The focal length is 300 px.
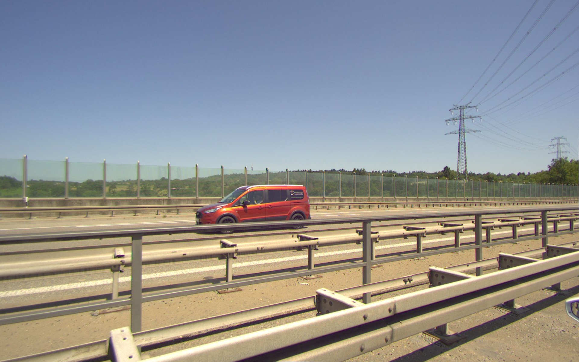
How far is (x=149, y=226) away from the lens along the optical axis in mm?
13015

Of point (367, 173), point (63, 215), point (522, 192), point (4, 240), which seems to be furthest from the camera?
point (522, 192)

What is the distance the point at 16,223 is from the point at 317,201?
1492 centimetres

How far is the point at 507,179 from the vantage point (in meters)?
48.5

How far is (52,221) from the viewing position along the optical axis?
50.8ft

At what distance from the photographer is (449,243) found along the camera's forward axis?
758 cm

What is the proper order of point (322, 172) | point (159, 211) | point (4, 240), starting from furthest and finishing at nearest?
point (322, 172), point (159, 211), point (4, 240)

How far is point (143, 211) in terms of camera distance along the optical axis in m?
20.4

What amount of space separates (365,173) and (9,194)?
93.5 ft

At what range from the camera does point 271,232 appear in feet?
34.6

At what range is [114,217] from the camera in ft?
59.6

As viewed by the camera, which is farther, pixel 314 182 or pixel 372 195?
pixel 372 195

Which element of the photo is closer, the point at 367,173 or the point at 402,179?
the point at 367,173

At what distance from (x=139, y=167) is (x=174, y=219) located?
649 centimetres

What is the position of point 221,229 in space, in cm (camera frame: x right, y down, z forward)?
(-274, 173, 1155)

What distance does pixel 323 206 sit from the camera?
13.3 metres

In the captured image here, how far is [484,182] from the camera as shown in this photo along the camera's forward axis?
145 ft

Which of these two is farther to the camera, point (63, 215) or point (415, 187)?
point (415, 187)

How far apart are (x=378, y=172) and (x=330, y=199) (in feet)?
69.6

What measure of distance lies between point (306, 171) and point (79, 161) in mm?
17361

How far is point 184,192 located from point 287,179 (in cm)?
903

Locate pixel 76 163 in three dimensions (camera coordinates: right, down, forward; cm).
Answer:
(-1383, -121, 1904)

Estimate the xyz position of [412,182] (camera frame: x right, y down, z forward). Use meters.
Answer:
(14.74, -0.08, 36.12)
